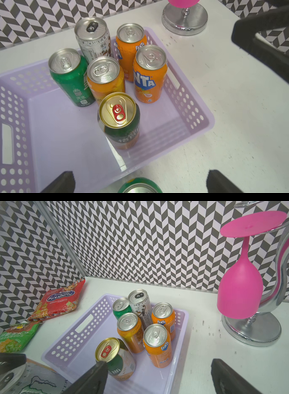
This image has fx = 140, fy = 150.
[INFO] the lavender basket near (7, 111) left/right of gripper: left
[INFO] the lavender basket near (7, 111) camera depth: 10 inches
